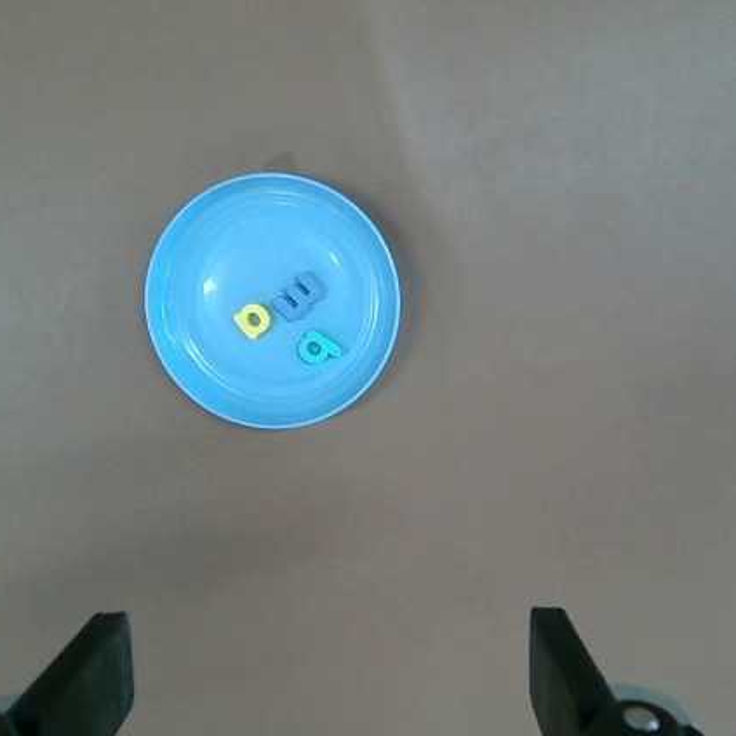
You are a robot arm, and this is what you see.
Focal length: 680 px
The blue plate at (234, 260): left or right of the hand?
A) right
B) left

B) left

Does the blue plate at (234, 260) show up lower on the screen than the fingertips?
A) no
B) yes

A) no

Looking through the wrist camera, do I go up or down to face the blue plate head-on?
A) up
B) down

A) up

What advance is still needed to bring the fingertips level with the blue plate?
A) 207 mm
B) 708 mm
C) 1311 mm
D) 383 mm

D) 383 mm

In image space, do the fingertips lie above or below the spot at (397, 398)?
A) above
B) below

B) below

